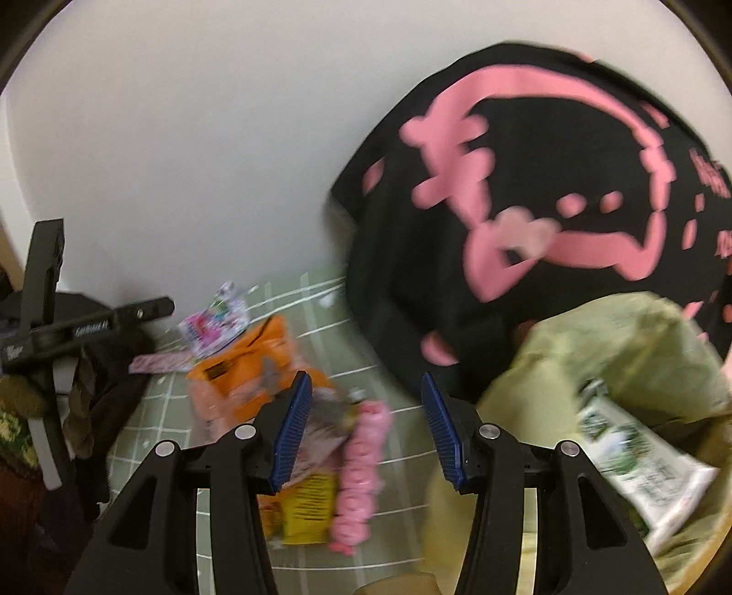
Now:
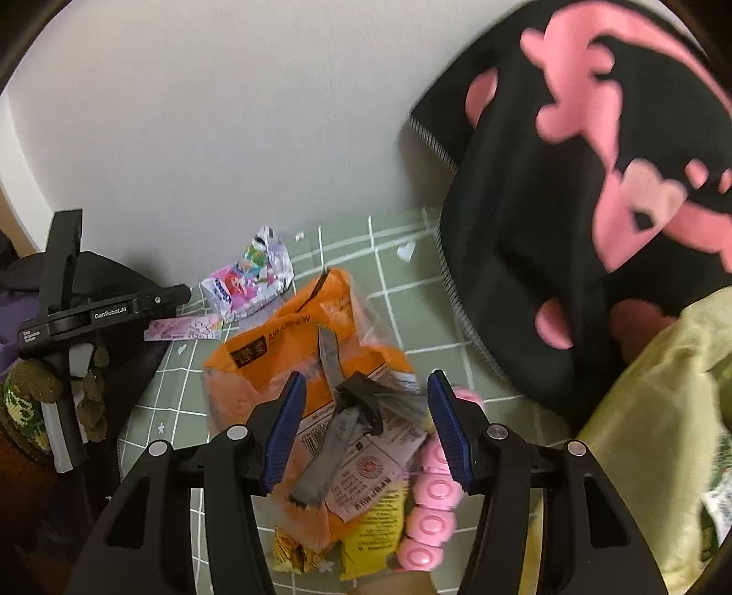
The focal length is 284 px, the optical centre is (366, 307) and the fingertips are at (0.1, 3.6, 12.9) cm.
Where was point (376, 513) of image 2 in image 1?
[307, 490]
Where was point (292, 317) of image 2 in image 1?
[245, 349]
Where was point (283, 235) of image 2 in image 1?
[242, 288]
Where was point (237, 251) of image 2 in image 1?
[205, 301]
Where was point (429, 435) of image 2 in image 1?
[350, 435]
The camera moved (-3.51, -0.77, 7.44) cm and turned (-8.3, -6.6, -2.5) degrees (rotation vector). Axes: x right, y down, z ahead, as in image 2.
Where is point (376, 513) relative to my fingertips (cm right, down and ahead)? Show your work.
In image 1: (307, 490)
Lens distortion: significant, but it mostly cancels in the depth
Corrected for the turn = (307, 490) rotated by (8.3, 6.6, 2.5) degrees = (337, 432)
Shift in y = 432 − 513 = -81 px
Pixels from centre = 432 − 307 = 125 px
Depth = (focal length × move down − pixels from centre × move ahead) / shift = (284 × (-0.77) − 125 × 7.44) / (-81) = (-218.68 − 930) / (-81) = -1148.68 / (-81) = 14.2 cm
Right of the camera ≈ 0.6 cm
Down from the camera ≈ 12.8 cm
From the fingertips = (right, down, depth) − fingertips = (0.6, 12.8, 14.2) − (0.1, 3.6, 12.9) = (0.5, 9.2, 1.3) cm
Between the fingers? no
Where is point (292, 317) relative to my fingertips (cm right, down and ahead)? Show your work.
In image 1: (245, 349)
Lens distortion: too large to triangulate
Depth by eye ≈ 17.0 cm
Right of the camera ≈ -4.6 cm
Down from the camera ≈ 0.6 cm
From the fingertips = (right, down, depth) − fingertips = (-4.6, 0.6, 17.0) − (0.1, 3.6, 12.9) = (-4.7, -3.0, 4.1) cm
Between the fingers? no
